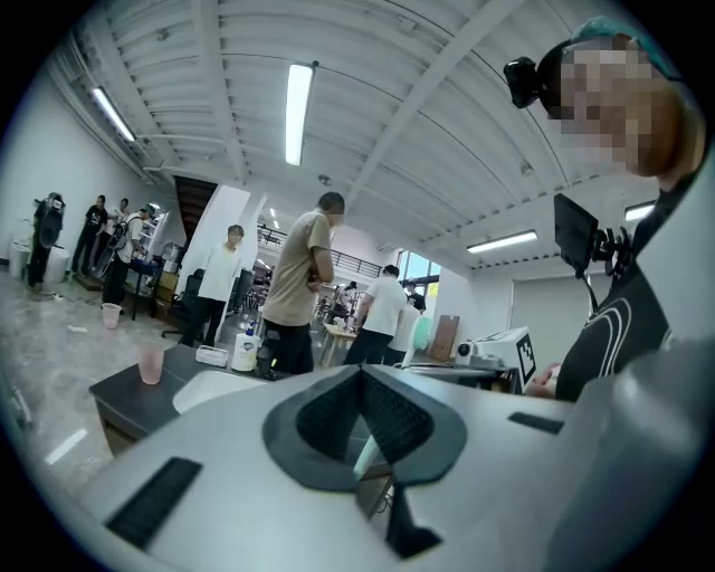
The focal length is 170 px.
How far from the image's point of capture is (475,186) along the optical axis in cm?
165.4

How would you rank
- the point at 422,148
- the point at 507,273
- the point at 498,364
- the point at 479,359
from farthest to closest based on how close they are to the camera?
the point at 507,273
the point at 422,148
the point at 479,359
the point at 498,364

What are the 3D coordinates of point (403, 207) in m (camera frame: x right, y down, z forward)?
(0.672, -1.146, 2.272)

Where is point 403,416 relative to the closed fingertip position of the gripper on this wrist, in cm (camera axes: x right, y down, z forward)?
(1.4, 1.0, -4.2)

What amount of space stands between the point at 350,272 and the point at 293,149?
4323 millimetres

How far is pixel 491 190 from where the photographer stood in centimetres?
161.1

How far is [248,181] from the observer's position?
230.9cm

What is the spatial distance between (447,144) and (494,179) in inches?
28.60

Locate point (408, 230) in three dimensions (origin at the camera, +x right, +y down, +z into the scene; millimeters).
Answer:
(996, -1089, 3146)

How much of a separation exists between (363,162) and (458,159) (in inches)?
43.65

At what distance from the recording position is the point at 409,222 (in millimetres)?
2897

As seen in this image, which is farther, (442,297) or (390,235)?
(442,297)

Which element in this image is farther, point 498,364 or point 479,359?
point 479,359

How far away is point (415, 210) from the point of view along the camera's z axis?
2467 millimetres

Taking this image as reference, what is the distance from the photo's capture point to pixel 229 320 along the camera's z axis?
2.67 metres

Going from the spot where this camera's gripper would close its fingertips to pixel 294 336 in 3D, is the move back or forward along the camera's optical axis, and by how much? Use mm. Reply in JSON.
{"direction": "forward", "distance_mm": 778}

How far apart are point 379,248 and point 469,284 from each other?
3.19 meters

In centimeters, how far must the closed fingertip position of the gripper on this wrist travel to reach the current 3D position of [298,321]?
85.1

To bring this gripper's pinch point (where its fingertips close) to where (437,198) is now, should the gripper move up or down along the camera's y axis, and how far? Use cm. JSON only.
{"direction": "up", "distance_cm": 128.3}

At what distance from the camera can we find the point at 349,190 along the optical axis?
8.080ft

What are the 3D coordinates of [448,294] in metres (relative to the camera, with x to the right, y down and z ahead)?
(2.705, 0.248, 4.659)

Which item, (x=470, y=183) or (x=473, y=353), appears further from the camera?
(x=470, y=183)

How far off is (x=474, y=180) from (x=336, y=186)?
6.315 feet

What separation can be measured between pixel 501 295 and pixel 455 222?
88.58 inches

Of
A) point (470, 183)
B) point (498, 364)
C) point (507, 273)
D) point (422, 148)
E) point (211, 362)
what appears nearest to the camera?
point (498, 364)

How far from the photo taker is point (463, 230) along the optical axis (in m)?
2.50

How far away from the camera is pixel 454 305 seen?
4.35 m
